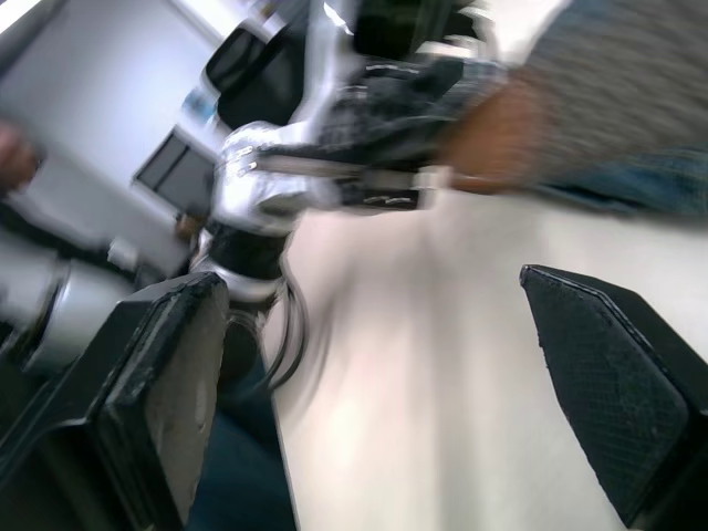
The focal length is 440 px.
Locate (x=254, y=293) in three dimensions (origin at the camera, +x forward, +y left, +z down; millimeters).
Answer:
(328, 75, 27)

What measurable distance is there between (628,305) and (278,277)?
0.291m

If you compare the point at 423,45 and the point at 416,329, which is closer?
the point at 423,45

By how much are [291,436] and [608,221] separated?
10.29 inches

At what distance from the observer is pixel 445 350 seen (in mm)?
264

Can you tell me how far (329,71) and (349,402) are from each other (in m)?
0.216

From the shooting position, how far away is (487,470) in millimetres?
194

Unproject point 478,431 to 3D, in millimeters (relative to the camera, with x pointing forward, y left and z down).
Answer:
(211, -60, 85)

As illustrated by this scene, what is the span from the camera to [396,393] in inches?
10.74

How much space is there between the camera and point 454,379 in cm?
24.4

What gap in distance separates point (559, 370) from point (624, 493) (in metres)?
0.024

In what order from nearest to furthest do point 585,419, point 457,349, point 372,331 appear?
point 585,419 → point 457,349 → point 372,331

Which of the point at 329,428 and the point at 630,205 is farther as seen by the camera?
the point at 329,428

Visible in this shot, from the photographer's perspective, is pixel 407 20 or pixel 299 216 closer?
pixel 407 20

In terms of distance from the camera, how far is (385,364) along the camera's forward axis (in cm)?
30.1

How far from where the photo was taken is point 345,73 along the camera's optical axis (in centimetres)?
19.2

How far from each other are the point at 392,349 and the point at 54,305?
0.230m

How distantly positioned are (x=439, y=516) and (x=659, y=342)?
0.564 feet

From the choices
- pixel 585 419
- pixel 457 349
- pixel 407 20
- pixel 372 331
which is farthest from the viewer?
pixel 372 331

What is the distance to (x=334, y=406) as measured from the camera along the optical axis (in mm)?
315

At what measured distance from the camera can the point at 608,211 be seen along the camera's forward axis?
231mm

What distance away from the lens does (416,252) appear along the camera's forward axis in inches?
14.30

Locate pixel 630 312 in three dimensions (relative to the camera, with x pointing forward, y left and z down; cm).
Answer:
(6.9, -4.4, 0.9)
